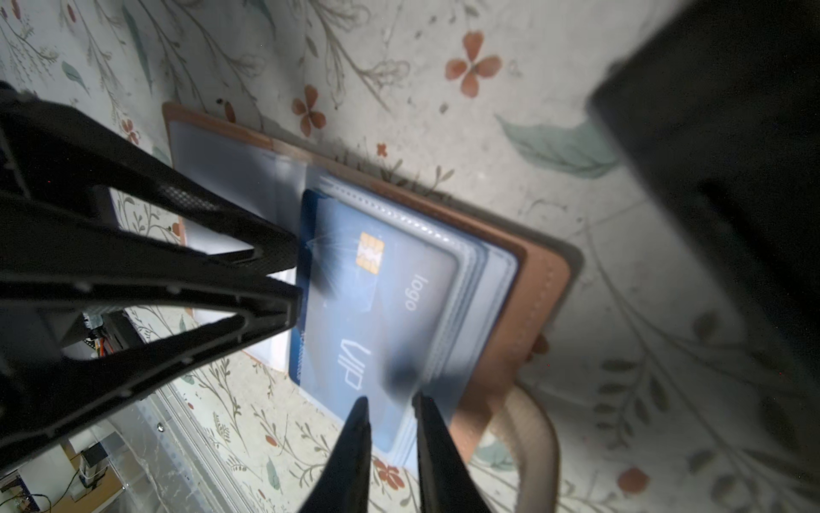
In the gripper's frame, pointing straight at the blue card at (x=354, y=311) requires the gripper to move up.
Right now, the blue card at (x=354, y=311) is 35 mm from the gripper tips.
